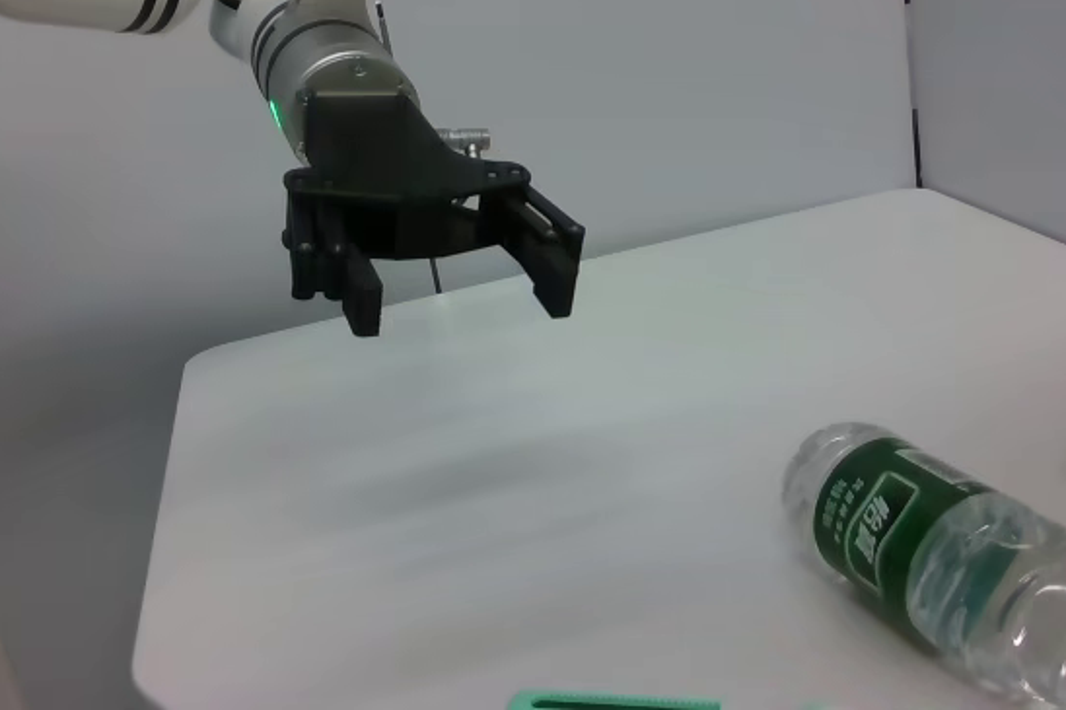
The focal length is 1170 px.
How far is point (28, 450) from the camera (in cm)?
89.5
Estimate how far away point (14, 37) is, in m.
0.801
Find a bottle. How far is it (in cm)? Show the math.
Pixel: (954, 559)
Edge pixels: (928, 641), (1020, 503)
Size in the image = √((1020 − 928)² + (641 − 503)²) = 166 px
Real size ≈ 5.8 cm
Depth = focal length × real size / size in the image = 1170 × 5.8 / 166 = 40.9 cm
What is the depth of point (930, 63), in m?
0.913
